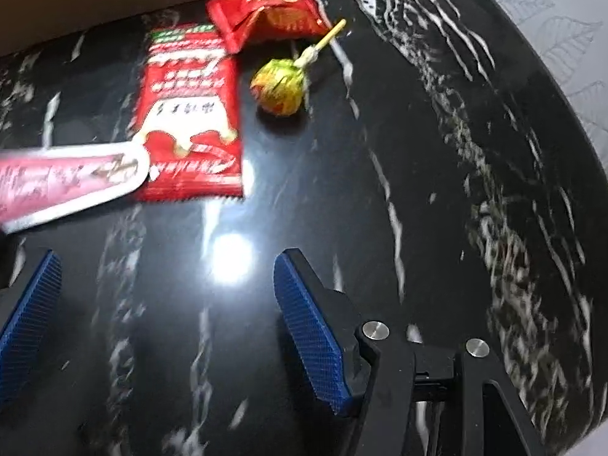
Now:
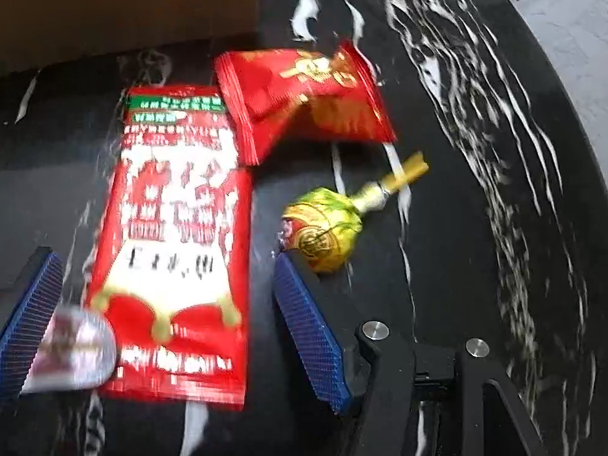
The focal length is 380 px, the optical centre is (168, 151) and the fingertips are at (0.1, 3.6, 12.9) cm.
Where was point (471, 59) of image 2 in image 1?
out of view
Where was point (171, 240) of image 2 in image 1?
[185, 96]
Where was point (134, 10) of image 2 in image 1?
out of view
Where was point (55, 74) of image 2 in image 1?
[95, 31]
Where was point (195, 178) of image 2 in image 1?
[198, 65]
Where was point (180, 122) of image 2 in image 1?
[187, 39]
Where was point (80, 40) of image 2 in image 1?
[114, 5]
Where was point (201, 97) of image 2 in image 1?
[200, 25]
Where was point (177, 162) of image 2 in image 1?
[186, 58]
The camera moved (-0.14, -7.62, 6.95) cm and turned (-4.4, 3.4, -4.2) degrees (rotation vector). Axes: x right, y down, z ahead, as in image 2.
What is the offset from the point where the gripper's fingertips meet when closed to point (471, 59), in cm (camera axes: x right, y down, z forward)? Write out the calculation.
Match in image 1: out of view, so can't triangulate
Depth ≈ 17.3 cm
Right of the camera ≈ 18.6 cm
Down from the camera ≈ -5.6 cm
Offset = (right, down, depth) − fingertips = (18.6, -5.6, 17.3) − (0.1, 3.6, 12.9) = (18.5, -9.2, 4.4) cm
If I closed now, would that point be between the fingertips? no
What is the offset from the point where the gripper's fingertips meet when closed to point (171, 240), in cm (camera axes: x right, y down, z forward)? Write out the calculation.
Match in image 1: (185, 96)
Lens distortion: small
Without the rotation = (185, 96) rotated by (4.4, -3.4, 4.2) degrees = (168, 67)
Parallax in y = 67 − 240 = -173 px
Pixels from centre = 67 − 151 = -84 px
Depth = (focal length × move down − pixels from centre × move ahead) ÷ parallax = (380 × (-7.62) − (-84) × 6.95) ÷ (-173) = (-2895.6 − (-583.8)) ÷ (-173) = -2311.8 ÷ (-173) = 13.4 cm
Right of the camera = (x − centre x) × depth ÷ focal length = (171 − 168) × 13.4 ÷ 380 = 0.1 cm
Down from the camera = (y − centre y) × depth ÷ focal length = (240 − 151) × 13.4 ÷ 380 = 3.1 cm
Offset = (right, down, depth) − fingertips = (0.1, 3.1, 13.4) − (0.1, 3.6, 12.9) = (0.0, -0.5, 0.5) cm
If I closed now, would that point be between the fingertips? maybe
